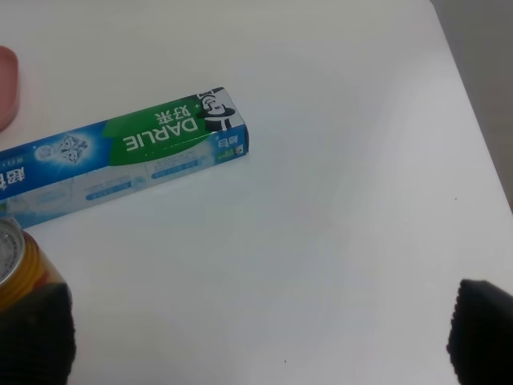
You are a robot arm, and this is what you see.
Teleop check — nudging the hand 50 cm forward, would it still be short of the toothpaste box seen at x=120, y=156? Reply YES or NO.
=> NO
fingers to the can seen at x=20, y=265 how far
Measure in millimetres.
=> 253 mm
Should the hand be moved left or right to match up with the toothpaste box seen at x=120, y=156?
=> left
